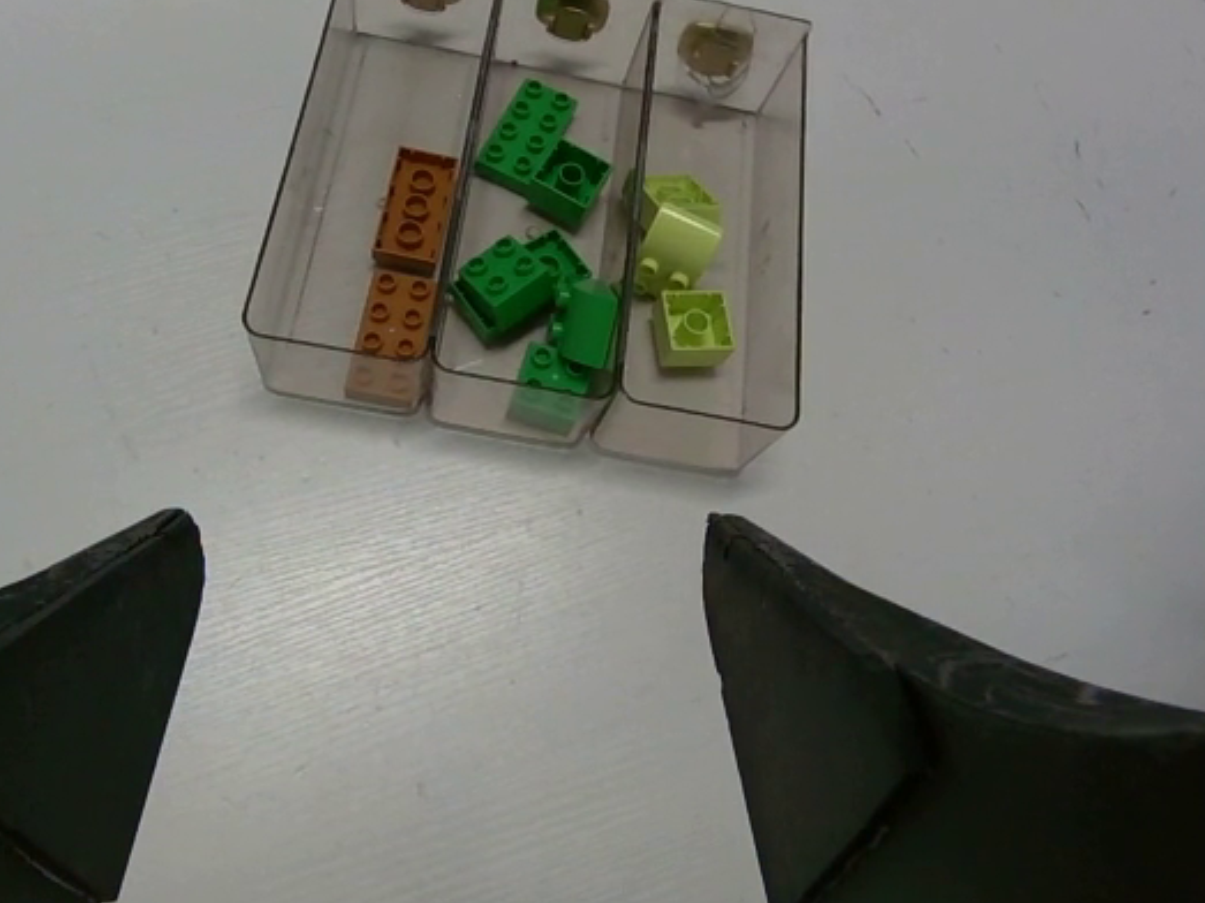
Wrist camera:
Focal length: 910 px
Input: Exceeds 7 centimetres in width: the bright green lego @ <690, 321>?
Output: Nope.
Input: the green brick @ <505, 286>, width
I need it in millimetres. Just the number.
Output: 45
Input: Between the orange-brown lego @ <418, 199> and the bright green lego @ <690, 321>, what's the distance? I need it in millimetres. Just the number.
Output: 149
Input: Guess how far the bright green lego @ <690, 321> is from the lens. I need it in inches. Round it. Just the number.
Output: 17
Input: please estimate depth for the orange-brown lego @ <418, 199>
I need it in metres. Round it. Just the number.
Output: 0.46
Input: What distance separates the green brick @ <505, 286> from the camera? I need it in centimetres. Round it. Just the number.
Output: 41
